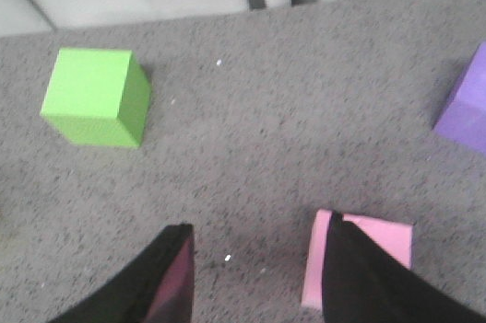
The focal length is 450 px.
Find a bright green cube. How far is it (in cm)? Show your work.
Location: (98, 96)
Edges: (46, 94), (148, 99)
Span in the image = sqrt((148 - 46)^2 + (99 - 94)^2) = 102 px
Actual span: about 8.3 cm
Depth = focal length * actual span / span in the image = 450 * 8.3 / 102 = 36.6 cm
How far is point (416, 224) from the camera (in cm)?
35.6
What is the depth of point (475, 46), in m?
0.42
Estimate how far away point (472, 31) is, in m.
0.42
